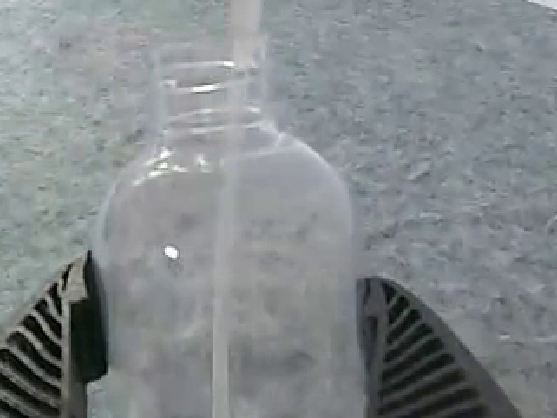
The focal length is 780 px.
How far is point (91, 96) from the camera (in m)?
0.387
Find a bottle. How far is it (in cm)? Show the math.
Location: (242, 235)
Edge pixels: (106, 306), (355, 288)
Size in pixels = √((355 - 106)² + (306 - 288)²) = 250 px
True size ≈ 4.0 cm
Distance from the camera = focal length × true size / size in pixels = 780 × 4.0 / 250 = 12.5 cm
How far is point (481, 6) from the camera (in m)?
0.442
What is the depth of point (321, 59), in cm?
40.4
